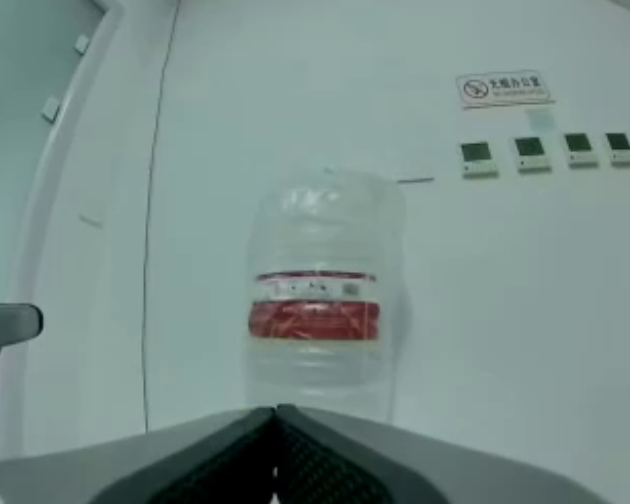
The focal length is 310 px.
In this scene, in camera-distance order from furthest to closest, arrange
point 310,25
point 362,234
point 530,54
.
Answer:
point 310,25
point 530,54
point 362,234

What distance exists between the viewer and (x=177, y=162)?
956 millimetres

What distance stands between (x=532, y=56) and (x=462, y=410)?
3.282 feet

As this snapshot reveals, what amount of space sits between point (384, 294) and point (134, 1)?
1.74 metres

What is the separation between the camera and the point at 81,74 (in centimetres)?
87.3

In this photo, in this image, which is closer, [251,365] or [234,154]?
[251,365]

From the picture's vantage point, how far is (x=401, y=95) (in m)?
0.83

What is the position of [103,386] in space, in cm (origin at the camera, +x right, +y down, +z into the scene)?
(-64.1, 42.4, 78.3)

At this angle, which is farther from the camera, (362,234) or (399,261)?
(399,261)

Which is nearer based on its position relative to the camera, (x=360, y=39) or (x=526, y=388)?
(x=526, y=388)

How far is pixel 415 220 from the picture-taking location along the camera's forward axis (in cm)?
72.9

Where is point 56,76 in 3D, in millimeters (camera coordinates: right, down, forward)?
(-915, -644, 800)

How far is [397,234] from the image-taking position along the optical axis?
0.55 meters

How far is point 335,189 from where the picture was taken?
1.624 ft

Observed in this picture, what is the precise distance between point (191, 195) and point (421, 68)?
80.2 centimetres

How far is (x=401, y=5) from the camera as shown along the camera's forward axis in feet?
3.10

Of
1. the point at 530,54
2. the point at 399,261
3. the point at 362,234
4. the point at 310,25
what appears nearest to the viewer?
the point at 362,234

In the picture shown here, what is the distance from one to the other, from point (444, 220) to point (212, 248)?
60.2 centimetres

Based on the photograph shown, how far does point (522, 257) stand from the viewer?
2.124 feet

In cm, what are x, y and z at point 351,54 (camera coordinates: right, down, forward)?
(13.4, -64.5, 91.9)

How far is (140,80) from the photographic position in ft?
3.79

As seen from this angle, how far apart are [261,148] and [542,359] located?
89.2 cm

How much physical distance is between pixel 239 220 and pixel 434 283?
52.4cm
